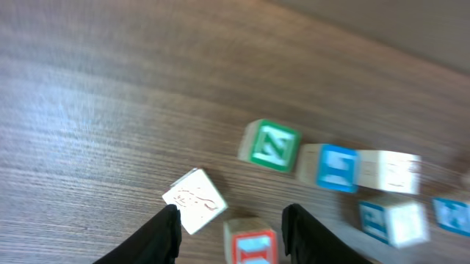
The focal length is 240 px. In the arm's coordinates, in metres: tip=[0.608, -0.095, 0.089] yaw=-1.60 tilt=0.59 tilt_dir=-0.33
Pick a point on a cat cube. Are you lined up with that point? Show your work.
Cat cube: pixel (272, 140)
Going straight down, the gripper lands at: (215, 193)
Offset right in the picture ≈ 0.038 m
Offset up in the picture ≈ 0.036 m
Picture right, in the arm's axes = (cos(yaw), sin(yaw)) = (cos(-1.60), sin(-1.60)) = (-0.029, -1.000)
Picture up, in the arm's axes = (-sin(yaw), cos(yaw)) = (1.000, -0.029)
Move = offset right · picture right + offset up · picture up = 0.038 · (-0.029, -1.000) + 0.036 · (1.000, -0.029) = (0.035, -0.039) m
New position = tip + move = (0.608, -0.095) + (0.035, -0.039) = (0.643, -0.134) m
Length of the move = √(0.035² + (-0.039)²) = 0.052 m
Lined up (within 0.02 m)? 0.052 ≥ 0.02, so no
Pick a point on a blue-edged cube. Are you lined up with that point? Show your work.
Blue-edged cube: pixel (328, 161)
Going straight down, the gripper lands at: (215, 193)
Offset right in the picture ≈ 0.080 m
Offset up in the picture ≈ 0.022 m
Picture right, in the arm's axes = (cos(yaw), sin(yaw)) = (cos(-1.60), sin(-1.60)) = (-0.029, -1.000)
Picture up, in the arm's axes = (-sin(yaw), cos(yaw)) = (1.000, -0.029)
Move = offset right · picture right + offset up · picture up = 0.080 · (-0.029, -1.000) + 0.022 · (1.000, -0.029) = (0.020, -0.081) m
New position = tip + move = (0.608, -0.095) + (0.020, -0.081) = (0.628, -0.176) m
Length of the move = √(0.020² + (-0.081)²) = 0.083 m
Lined up (within 0.02 m)? 0.083 ≥ 0.02, so no
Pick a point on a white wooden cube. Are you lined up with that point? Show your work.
White wooden cube: pixel (389, 168)
Going straight down, the gripper lands at: (215, 193)
Offset right in the picture ≈ 0.132 m
Offset up in the picture ≈ 0.018 m
Picture right, in the arm's axes = (cos(yaw), sin(yaw)) = (cos(-1.60), sin(-1.60)) = (-0.029, -1.000)
Picture up, in the arm's axes = (-sin(yaw), cos(yaw)) = (1.000, -0.029)
Move = offset right · picture right + offset up · picture up = 0.132 · (-0.029, -1.000) + 0.018 · (1.000, -0.029) = (0.014, -0.133) m
New position = tip + move = (0.608, -0.095) + (0.014, -0.133) = (0.622, -0.228) m
Length of the move = √(0.014² + (-0.133)²) = 0.134 m
Lined up (within 0.02 m)? 0.134 ≥ 0.02, so no
